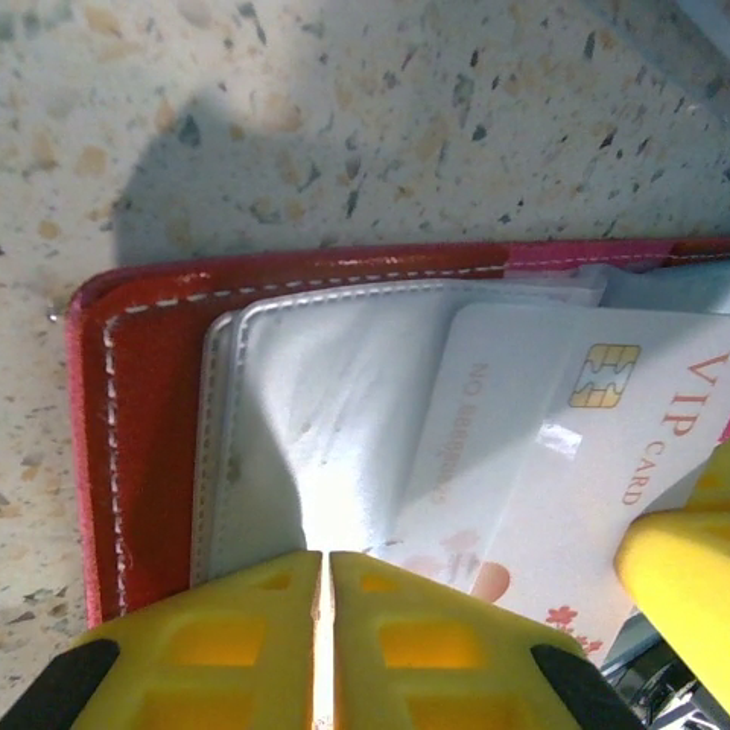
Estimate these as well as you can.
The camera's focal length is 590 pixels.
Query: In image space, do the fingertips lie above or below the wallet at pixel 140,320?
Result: The fingertips appear below the wallet at pixel 140,320 in the picture.
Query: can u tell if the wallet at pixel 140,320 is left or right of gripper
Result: For the wallet at pixel 140,320, it's left.
